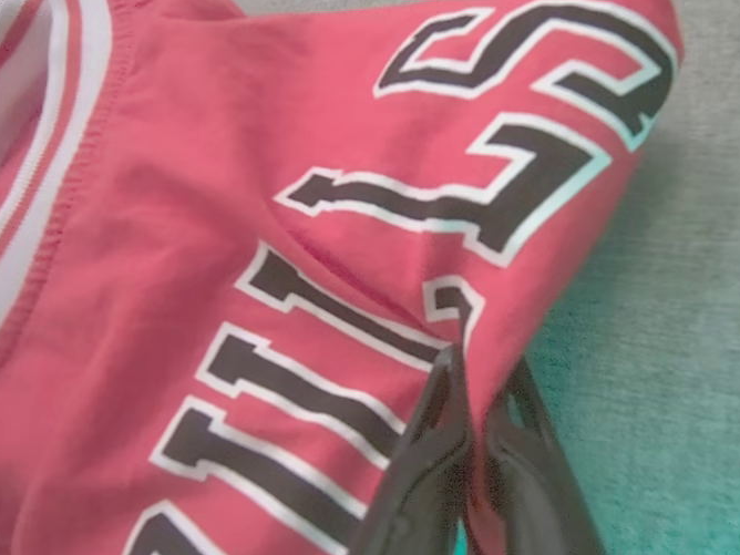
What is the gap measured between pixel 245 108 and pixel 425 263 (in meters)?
0.063

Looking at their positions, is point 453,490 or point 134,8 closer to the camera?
point 453,490

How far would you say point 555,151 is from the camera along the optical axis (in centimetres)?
8.8

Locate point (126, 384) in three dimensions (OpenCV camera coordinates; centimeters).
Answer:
(-4.5, 2.0, 11.0)

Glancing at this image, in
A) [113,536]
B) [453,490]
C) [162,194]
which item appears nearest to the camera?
[453,490]

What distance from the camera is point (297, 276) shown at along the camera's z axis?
112 mm

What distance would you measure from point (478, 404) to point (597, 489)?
3.1cm

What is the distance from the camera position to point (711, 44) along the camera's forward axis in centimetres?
12.2

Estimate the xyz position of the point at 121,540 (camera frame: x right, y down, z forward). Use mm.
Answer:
(-44, 47, 102)

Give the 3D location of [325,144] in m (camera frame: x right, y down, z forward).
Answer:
(-0.009, -0.028, 0.121)

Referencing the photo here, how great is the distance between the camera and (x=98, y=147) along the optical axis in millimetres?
139

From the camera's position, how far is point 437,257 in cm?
9.5

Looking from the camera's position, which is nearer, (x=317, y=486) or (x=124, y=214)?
(x=317, y=486)

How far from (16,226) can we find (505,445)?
0.125 meters

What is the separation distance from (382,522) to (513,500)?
1.7 cm

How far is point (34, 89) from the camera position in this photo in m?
0.184

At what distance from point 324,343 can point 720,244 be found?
80mm

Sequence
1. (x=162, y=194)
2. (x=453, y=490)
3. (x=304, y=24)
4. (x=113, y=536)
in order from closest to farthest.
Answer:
(x=453, y=490) < (x=113, y=536) < (x=162, y=194) < (x=304, y=24)

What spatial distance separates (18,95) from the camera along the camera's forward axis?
0.600 ft

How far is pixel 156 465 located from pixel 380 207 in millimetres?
62

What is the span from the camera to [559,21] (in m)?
0.097

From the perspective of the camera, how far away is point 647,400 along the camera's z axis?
0.091m

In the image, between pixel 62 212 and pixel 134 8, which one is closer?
pixel 62 212
